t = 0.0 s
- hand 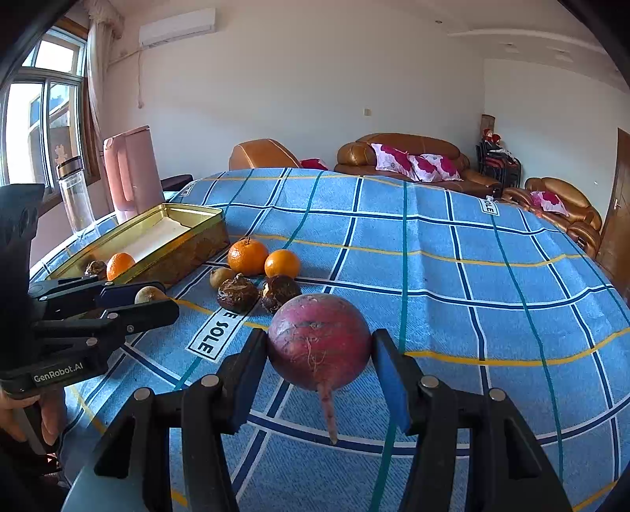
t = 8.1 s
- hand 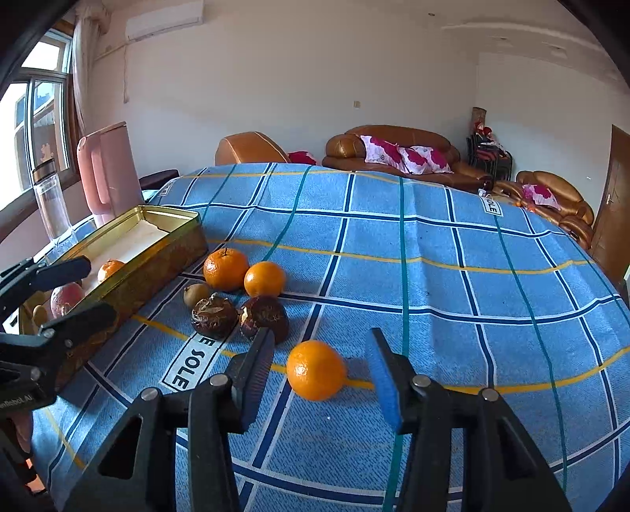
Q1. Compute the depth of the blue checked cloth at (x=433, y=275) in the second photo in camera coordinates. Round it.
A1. 0.24 meters from the camera.

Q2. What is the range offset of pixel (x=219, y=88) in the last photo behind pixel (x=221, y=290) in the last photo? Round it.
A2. Looks like 1.49 meters.

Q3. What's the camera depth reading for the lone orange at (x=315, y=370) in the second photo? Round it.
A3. 0.13 meters from the camera.

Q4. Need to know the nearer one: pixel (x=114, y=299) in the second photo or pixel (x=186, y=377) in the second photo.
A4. Pixel (x=186, y=377) in the second photo is the nearer one.

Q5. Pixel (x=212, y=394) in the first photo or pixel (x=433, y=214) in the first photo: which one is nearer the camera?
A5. Pixel (x=212, y=394) in the first photo is closer to the camera.

